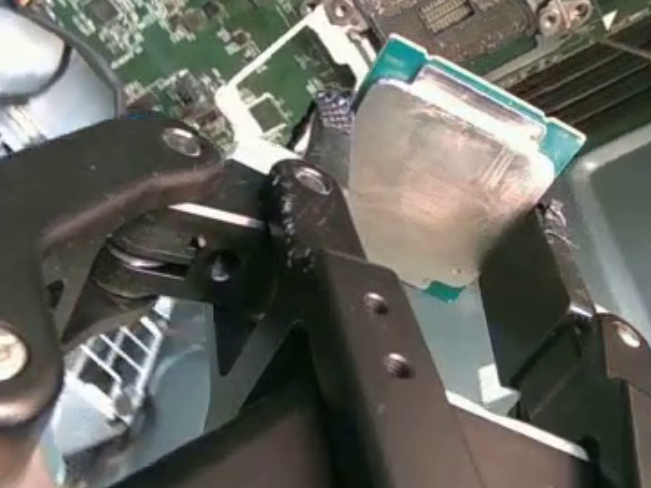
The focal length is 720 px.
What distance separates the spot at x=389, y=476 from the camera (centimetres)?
6.5 centimetres
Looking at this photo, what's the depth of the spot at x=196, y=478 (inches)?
2.5 inches
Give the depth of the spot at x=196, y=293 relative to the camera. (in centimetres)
10.8 centimetres
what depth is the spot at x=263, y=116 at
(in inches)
12.7 inches
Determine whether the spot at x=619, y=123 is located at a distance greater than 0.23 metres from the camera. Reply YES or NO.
YES
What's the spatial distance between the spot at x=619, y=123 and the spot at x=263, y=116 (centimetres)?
15.9 centimetres
